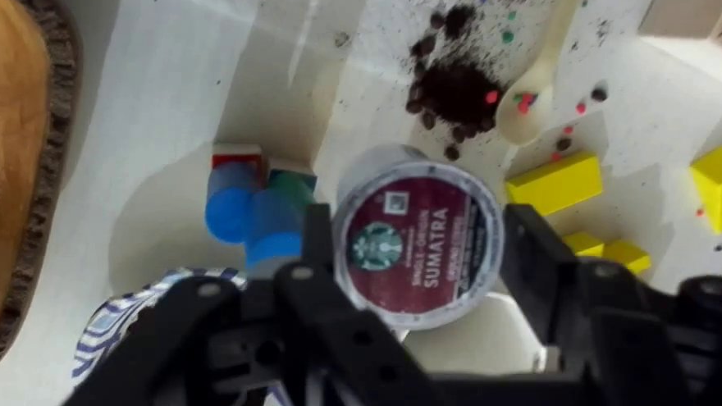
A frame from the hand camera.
distance from camera to the Sumatra coffee pod near (419, 246)?
A: 37 centimeters B: 17 centimeters
B
Depth comparison between the surface at (79, 157) and the surface at (290, 212): which is farther?
A: the surface at (79, 157) B: the surface at (290, 212)
A
Using depth, how far is the surface at (144, 288) from the surface at (189, 180)?
A: 7 centimeters B: 15 centimeters C: 31 centimeters
A
From the camera's viewpoint, is the surface at (189, 180) closer in than the surface at (610, 295)?
A: No B: Yes
A
The surface at (667, 321) and the surface at (128, 303): how much farther off is the second one?
A: 23 centimeters B: 5 centimeters C: 49 centimeters D: 11 centimeters
A
Could you estimate how far the surface at (144, 288) is from the camera?
A: 53 centimeters B: 35 centimeters
B
Q: distance between the Sumatra coffee pod near (419, 246) and the surface at (667, 321)?
A: 13 centimeters B: 24 centimeters C: 3 centimeters D: 6 centimeters
D
